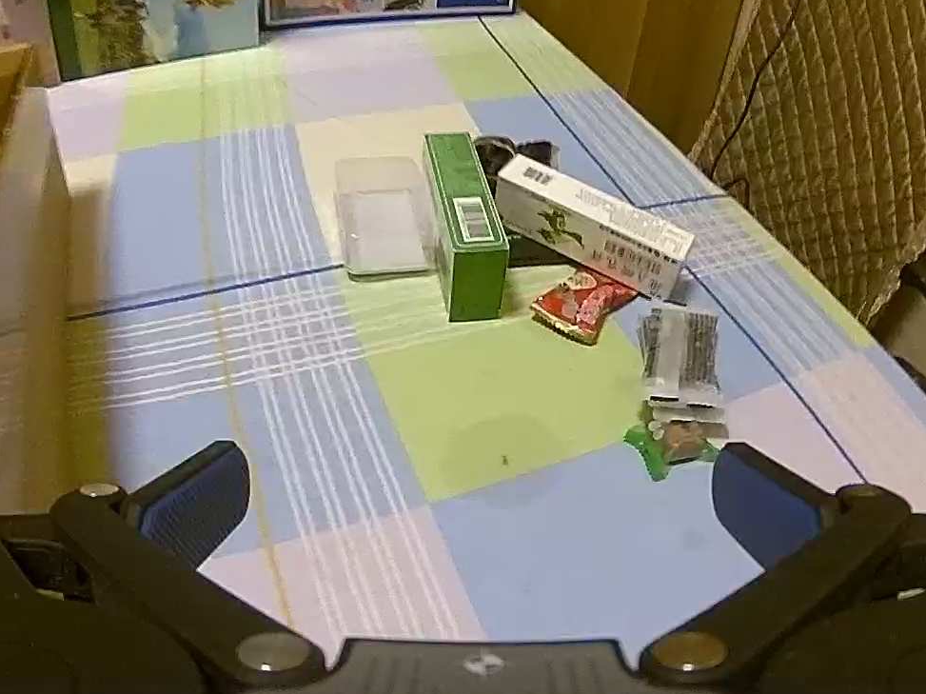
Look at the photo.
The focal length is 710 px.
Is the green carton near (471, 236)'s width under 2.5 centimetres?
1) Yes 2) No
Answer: 2
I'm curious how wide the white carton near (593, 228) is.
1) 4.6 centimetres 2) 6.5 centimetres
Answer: 1
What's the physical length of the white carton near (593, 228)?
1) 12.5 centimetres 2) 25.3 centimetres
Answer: 1
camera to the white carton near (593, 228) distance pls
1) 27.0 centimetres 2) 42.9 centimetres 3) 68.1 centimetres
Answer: 2
